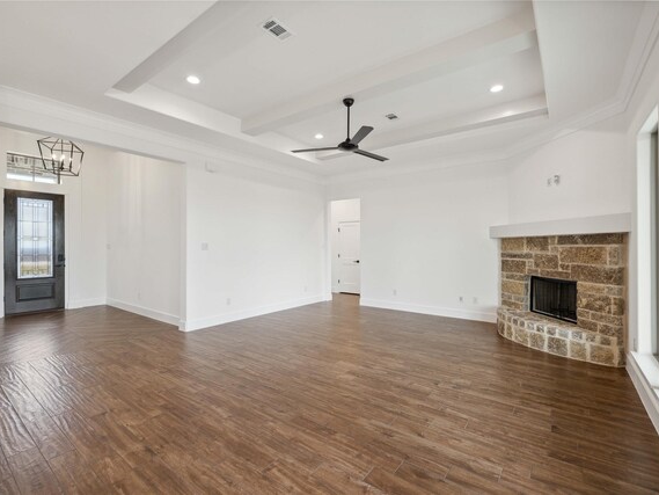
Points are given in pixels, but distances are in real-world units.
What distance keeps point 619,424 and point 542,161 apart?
11.4 feet

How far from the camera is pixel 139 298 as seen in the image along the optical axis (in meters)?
6.24

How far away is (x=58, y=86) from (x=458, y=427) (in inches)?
189

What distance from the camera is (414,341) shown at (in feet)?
14.4

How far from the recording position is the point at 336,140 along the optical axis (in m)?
5.57

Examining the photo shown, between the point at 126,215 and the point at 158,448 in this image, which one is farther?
the point at 126,215

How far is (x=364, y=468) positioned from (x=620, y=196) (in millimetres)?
3820

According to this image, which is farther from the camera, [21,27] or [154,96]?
[154,96]

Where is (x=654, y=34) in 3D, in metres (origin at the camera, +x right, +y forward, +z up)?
(2.30, 2.23, 1.51)

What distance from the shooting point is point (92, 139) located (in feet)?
13.1

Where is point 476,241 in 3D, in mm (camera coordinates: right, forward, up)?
(2574, 5561, 100)

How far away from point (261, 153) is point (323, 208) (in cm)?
245

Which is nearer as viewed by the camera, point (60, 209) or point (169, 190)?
point (169, 190)

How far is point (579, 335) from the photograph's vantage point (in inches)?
140

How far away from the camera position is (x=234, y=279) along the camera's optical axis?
568 cm

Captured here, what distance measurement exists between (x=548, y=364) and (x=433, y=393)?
157cm

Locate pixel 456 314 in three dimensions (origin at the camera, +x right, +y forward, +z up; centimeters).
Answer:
(229, 572, -121)

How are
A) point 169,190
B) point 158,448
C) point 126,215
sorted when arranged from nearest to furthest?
point 158,448, point 169,190, point 126,215

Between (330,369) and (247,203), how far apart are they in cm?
359

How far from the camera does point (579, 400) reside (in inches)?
104

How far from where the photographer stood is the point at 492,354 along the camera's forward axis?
3807mm

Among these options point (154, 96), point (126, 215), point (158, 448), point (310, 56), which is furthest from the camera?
point (126, 215)

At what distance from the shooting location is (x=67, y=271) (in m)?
6.77
